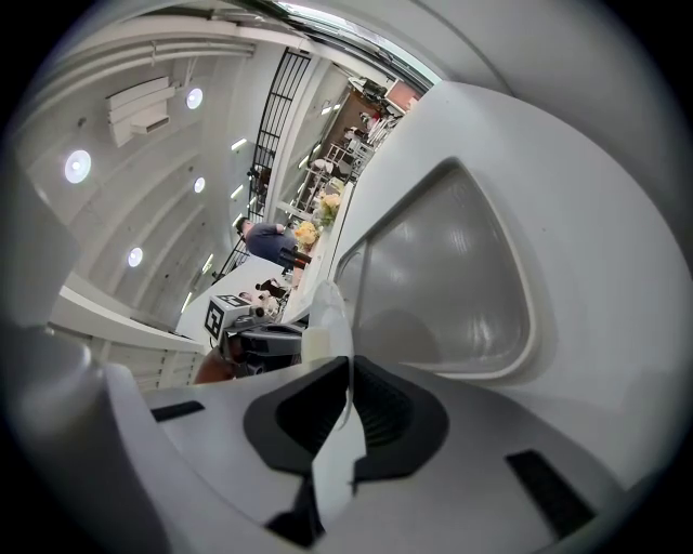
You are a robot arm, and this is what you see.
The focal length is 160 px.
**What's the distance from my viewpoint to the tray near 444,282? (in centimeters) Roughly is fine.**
14 centimeters.

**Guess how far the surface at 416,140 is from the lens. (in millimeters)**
331 millimeters.

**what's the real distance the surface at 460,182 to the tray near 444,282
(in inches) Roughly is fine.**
5 inches.

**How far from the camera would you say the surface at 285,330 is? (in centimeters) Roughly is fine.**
27 centimeters.

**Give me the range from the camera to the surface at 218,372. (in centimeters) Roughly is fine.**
21 centimeters.

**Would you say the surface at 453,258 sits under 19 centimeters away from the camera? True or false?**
True.

